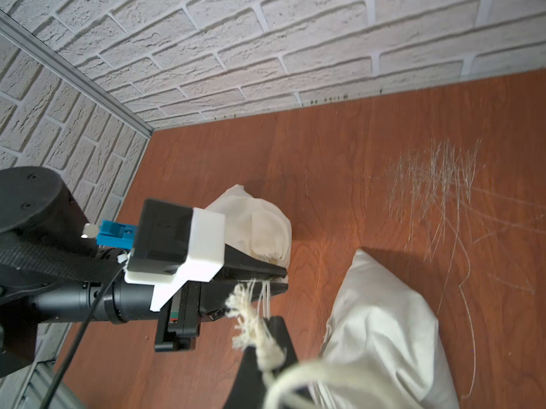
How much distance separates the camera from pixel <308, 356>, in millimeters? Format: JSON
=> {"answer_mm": 352}
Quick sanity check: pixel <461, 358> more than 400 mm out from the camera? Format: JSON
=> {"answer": false}
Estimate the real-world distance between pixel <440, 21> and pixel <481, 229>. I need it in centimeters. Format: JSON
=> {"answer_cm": 29.4}
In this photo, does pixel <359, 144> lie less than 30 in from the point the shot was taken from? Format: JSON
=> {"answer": true}
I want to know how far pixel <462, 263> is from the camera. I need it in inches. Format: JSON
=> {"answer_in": 12.2}
